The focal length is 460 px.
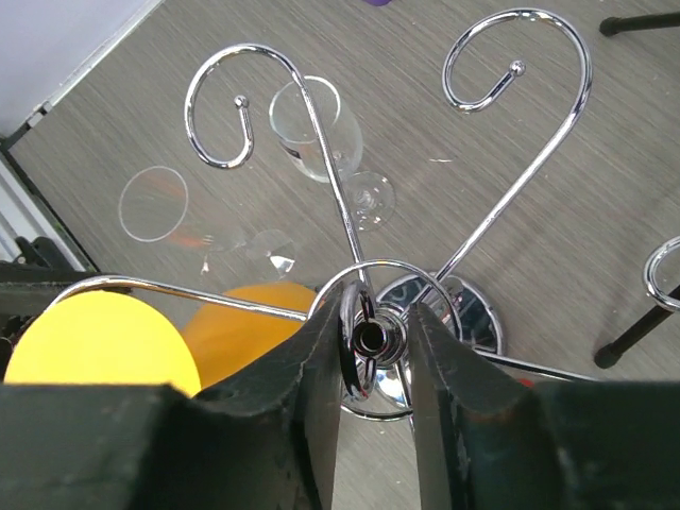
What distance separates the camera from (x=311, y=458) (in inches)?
3.21

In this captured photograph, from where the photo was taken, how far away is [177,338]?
0.524ft

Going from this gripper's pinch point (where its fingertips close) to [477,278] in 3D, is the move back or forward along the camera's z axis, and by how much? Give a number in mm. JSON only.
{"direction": "forward", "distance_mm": 316}

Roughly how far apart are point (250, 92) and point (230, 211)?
150 millimetres

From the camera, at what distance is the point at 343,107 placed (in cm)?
30.7

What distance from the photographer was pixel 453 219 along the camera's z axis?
483 millimetres

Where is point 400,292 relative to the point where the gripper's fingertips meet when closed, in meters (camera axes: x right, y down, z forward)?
(0.050, 0.021, 0.315)

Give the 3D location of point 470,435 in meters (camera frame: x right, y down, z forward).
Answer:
(0.014, 0.019, 0.048)

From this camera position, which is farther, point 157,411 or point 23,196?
point 23,196

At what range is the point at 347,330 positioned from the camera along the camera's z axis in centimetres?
13.4

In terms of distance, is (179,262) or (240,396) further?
(179,262)

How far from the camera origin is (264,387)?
79 millimetres

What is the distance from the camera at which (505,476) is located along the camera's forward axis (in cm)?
4.4

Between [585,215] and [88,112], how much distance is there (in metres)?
0.621

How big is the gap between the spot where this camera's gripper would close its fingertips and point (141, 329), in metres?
0.078

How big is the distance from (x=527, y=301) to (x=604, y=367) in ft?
0.308

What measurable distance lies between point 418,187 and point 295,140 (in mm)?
226

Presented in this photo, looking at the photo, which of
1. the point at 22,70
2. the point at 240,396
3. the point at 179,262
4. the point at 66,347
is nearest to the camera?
the point at 240,396

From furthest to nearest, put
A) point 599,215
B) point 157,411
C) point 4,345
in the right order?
1. point 599,215
2. point 4,345
3. point 157,411

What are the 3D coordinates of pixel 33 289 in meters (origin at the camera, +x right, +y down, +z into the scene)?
(-0.119, 0.014, 0.191)

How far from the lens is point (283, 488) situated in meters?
0.064

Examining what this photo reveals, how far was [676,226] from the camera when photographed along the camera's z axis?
1.395ft

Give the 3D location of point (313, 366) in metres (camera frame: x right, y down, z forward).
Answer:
(-0.005, 0.022, 0.090)

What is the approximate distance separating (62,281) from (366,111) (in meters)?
0.404

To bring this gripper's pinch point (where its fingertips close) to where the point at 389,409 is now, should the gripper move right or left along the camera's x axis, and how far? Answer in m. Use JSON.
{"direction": "right", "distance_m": 0.039}

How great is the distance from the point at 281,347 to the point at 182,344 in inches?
2.77
